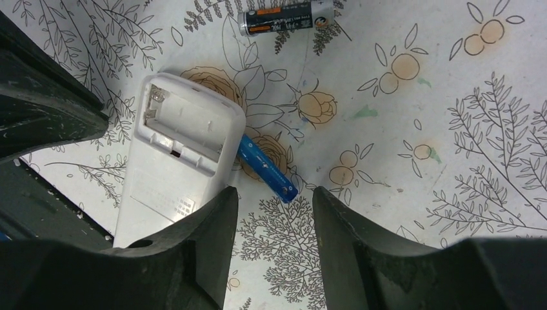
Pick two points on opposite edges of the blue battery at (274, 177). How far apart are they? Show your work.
Real size ≈ 4.1 cm
Edge pixels: (240, 142), (294, 198)
Size in the image = sqrt((294 - 240)^2 + (198 - 142)^2) = 78 px
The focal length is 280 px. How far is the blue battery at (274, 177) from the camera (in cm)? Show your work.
Distance = focal length * real size / size in the image = 280 * 4.1 / 78 = 14.7 cm
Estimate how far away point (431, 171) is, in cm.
14.3
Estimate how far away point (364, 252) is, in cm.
6.6
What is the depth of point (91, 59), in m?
0.15
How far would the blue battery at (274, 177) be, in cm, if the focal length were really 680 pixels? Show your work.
Distance = focal length * real size / size in the image = 680 * 4.1 / 78 = 35.7 cm
